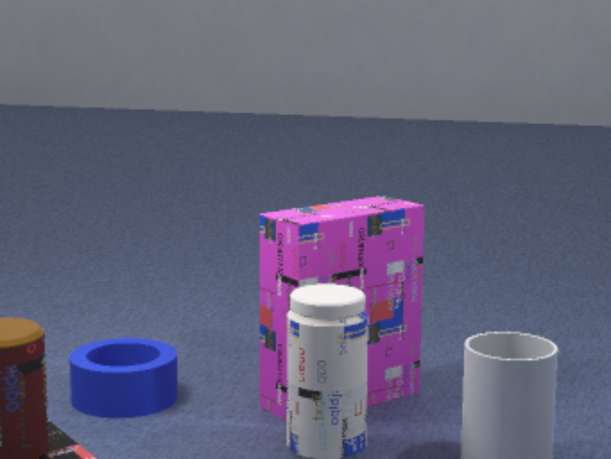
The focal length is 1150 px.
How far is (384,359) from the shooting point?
3.869ft

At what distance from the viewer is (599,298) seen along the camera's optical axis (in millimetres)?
1581

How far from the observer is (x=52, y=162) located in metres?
2.72

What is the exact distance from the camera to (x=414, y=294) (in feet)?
3.90

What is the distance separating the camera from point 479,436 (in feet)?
3.30

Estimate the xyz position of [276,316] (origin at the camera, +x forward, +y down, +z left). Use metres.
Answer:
(1.127, 0.085, 0.028)

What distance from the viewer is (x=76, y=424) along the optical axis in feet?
3.69

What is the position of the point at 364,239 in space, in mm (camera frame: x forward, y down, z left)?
(1134, 10, -58)

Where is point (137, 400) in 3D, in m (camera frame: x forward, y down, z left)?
(1.141, 0.170, 0.167)

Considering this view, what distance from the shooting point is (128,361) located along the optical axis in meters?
1.23

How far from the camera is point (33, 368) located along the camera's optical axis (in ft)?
3.06

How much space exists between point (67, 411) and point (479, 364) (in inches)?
16.85

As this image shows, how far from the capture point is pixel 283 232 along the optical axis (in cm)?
110.0
